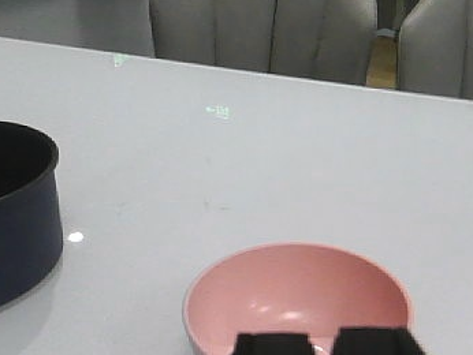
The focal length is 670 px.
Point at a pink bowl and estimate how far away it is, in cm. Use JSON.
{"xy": [286, 296], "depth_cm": 45.3}
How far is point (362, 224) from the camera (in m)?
0.593
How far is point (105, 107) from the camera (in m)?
0.834
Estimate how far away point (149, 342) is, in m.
0.445
